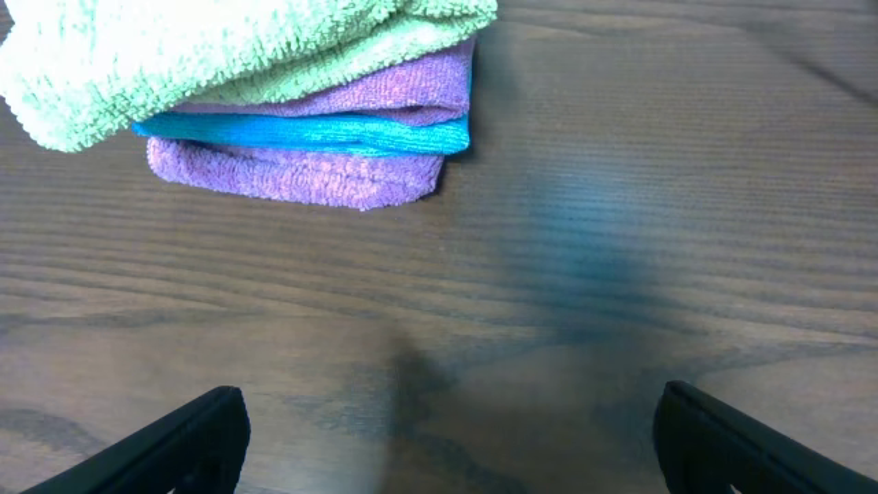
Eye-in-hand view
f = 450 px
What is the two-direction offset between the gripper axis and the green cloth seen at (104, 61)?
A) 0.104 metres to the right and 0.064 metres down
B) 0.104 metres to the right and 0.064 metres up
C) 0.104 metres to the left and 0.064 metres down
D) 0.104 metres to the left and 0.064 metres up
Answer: D
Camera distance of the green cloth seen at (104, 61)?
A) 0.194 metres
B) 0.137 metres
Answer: B
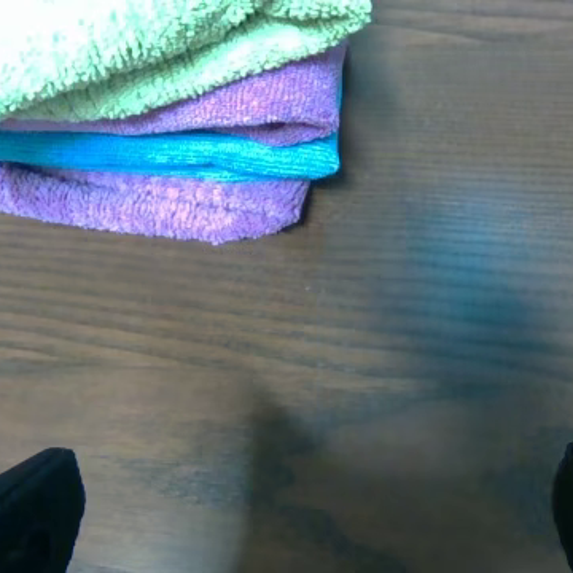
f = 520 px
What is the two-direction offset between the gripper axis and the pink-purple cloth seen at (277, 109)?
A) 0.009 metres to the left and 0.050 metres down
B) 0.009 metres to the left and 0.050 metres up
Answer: B
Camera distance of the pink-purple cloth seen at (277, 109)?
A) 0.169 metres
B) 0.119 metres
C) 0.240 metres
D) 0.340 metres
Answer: A
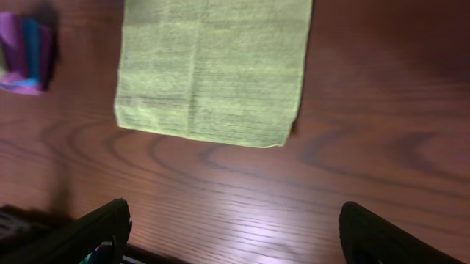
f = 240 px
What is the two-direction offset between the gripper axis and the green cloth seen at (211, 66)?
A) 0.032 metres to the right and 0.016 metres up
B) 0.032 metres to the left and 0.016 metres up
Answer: B
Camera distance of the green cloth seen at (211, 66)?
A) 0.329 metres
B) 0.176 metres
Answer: A
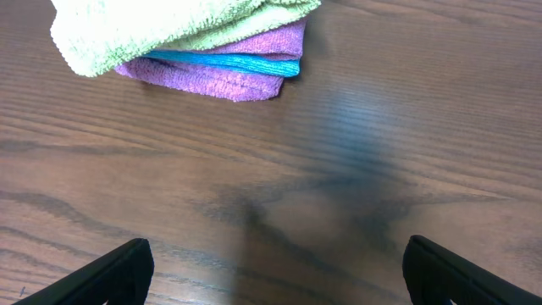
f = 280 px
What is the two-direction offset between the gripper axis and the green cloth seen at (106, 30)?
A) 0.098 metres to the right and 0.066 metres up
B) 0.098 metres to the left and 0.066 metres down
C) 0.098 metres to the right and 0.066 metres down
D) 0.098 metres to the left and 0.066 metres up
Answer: D
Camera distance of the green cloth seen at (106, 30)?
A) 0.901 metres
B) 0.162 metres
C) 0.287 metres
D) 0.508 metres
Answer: B
